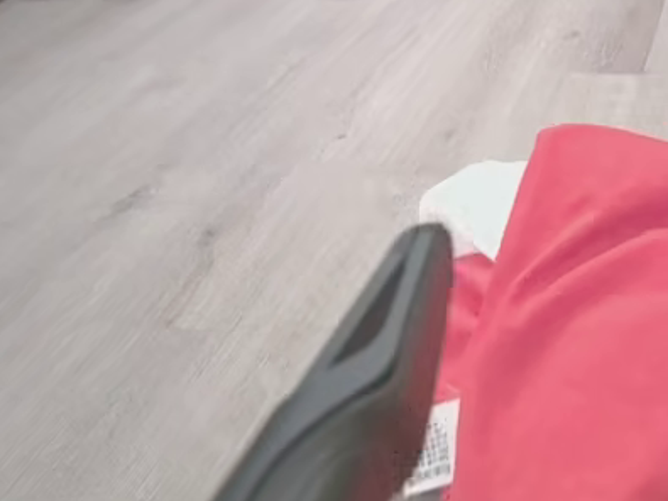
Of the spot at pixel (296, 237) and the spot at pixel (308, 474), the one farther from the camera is the spot at pixel (296, 237).
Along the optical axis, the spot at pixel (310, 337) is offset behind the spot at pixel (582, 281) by 28 inches.
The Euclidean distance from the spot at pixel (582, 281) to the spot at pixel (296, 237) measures 34 inches.
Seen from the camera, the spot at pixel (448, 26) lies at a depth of 59 inches.
